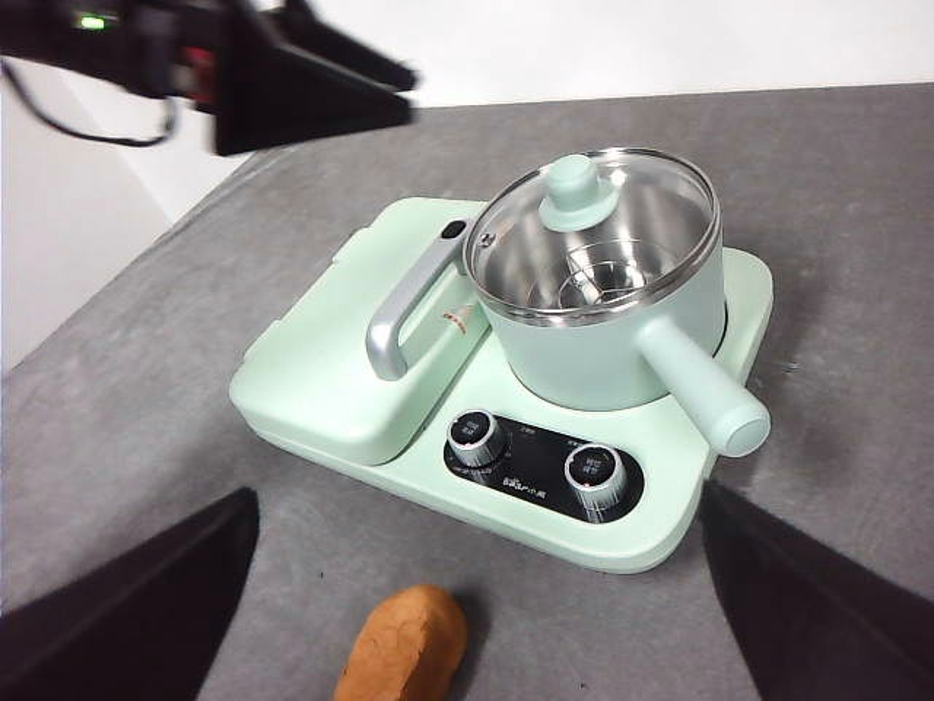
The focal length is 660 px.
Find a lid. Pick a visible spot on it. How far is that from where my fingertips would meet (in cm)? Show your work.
Where the fingertips would meet: at (484, 506), depth ≈ 12.3 cm
Lid: at (601, 232), depth ≈ 41.1 cm
Ahead = object depth − fingertip depth = 41.1 − 12.3 = 28.8 cm
Right of the fingertips ≈ 7.6 cm
Down from the fingertips ≈ -10.2 cm
Distance = √(ahead² + right² + down²) = √(28.8² + 7.6² + (-10.2)²) = 31.5 cm
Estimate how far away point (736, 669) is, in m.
0.349
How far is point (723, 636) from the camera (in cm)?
36.2
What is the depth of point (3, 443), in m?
0.710
